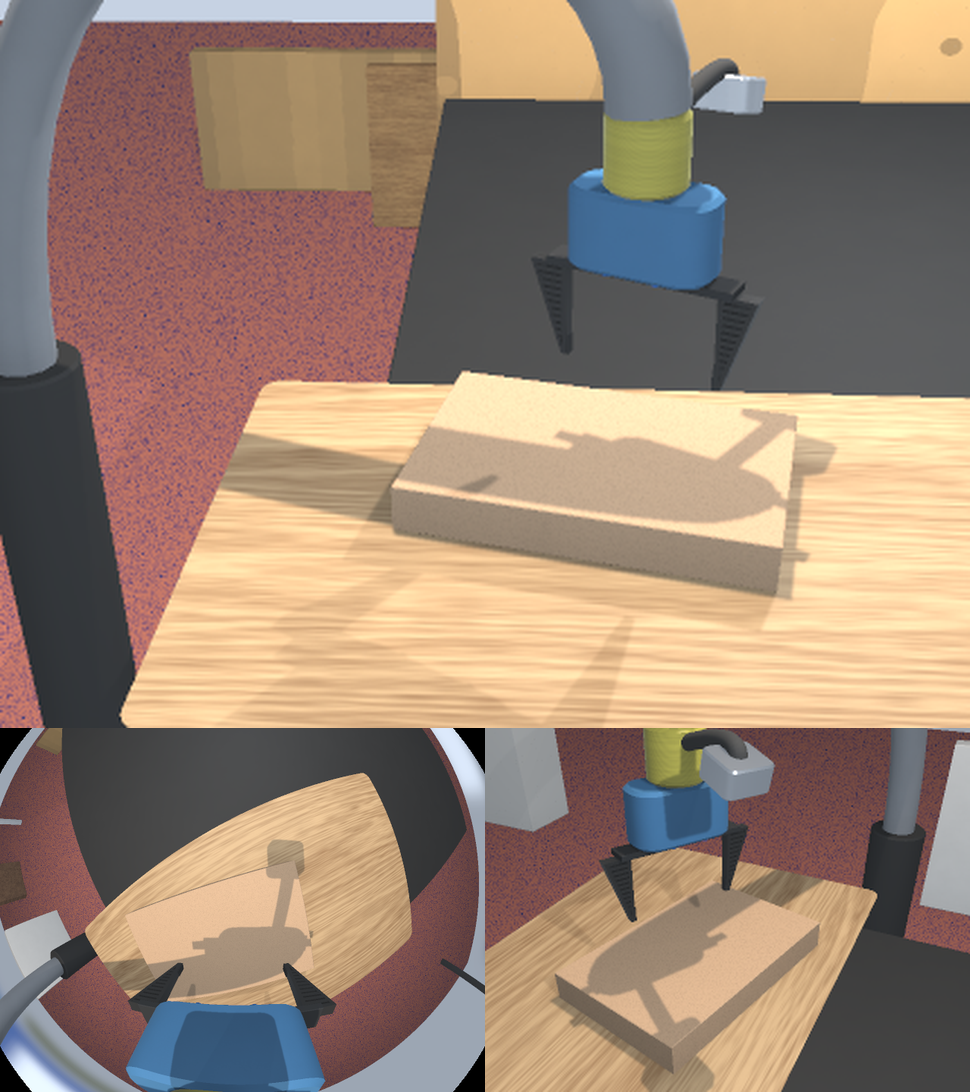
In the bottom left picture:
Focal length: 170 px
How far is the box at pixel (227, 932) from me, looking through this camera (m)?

0.228 metres

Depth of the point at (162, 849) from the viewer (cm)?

23.1 centimetres

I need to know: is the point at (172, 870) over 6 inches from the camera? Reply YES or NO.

YES

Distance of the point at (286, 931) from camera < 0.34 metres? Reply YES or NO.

YES

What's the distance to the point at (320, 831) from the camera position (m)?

0.230 metres

